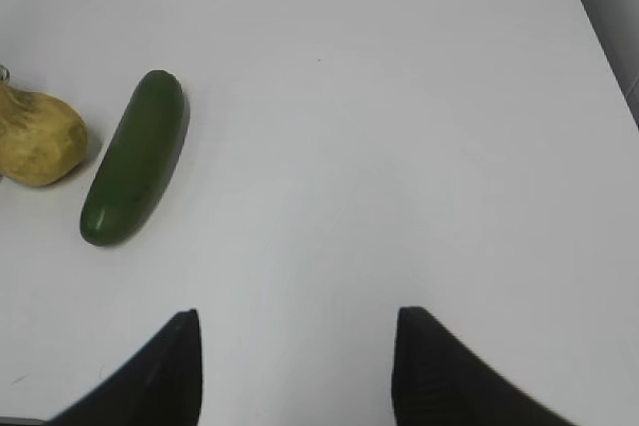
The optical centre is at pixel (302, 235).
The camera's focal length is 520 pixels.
Question: Locate the cucumber in 3D relative to the camera. Output x, y, z in mm, where the axes are x right, y up, z forward.
Answer: (-128, 46, 397)

Question: hey, could you tell me where the yellow pear is compared to the gripper's fingertips? i'd like x, y, z in mm, with the camera's axes being x right, y up, z forward.
Answer: (-200, 99, 275)

